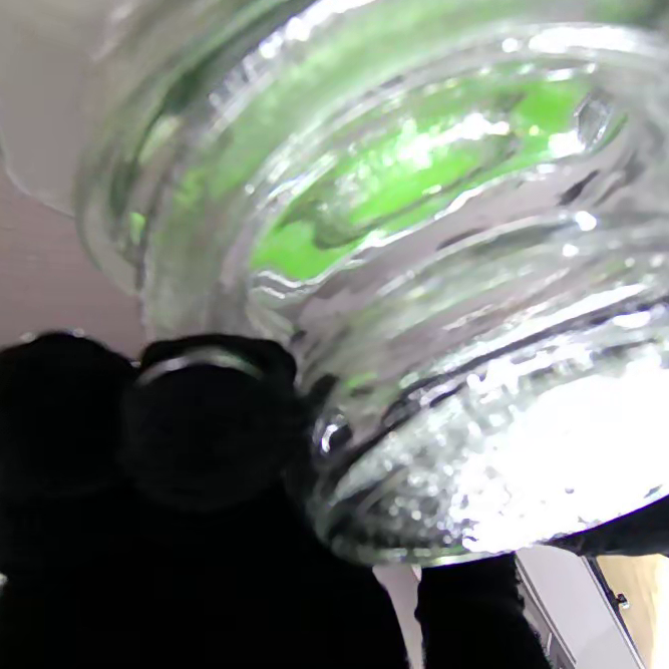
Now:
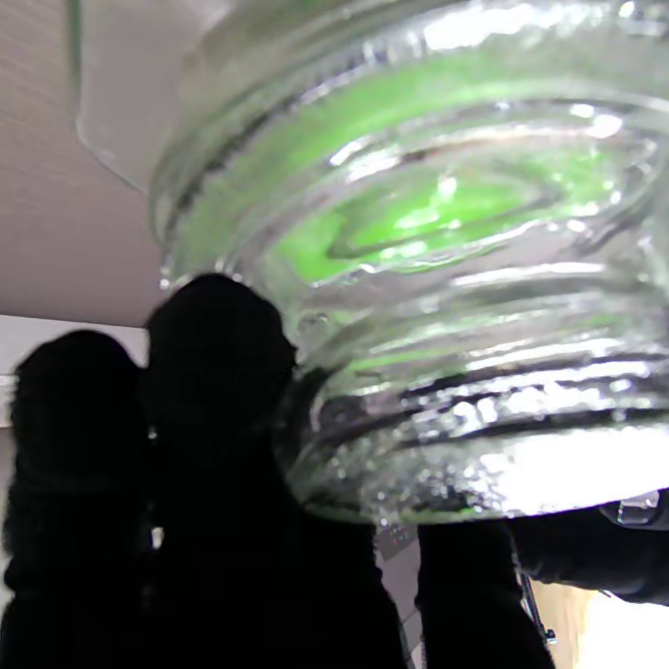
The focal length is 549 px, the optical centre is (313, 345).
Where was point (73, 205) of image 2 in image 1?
[65, 250]
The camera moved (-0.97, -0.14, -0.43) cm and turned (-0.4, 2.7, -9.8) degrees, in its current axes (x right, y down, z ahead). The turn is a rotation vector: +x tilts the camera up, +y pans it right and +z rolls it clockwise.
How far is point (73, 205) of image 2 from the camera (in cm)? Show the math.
Same point in image 1: (65, 250)
Lens distortion: small
With the camera's turn undone = (65, 250) rotated by (0.4, -2.7, 9.8) degrees = (54, 200)
Disparity in x = 54 - 73 = -19 px
Pixels from centre = 54 - 313 = -259 px
Depth = (focal length * move right - pixels from centre * move ahead) / disparity = (549 * (-0.97) - (-259) * (-0.43)) / (-19) = (-532.53 - 111.37) / (-19) = -643.9 / (-19) = 33.9 cm
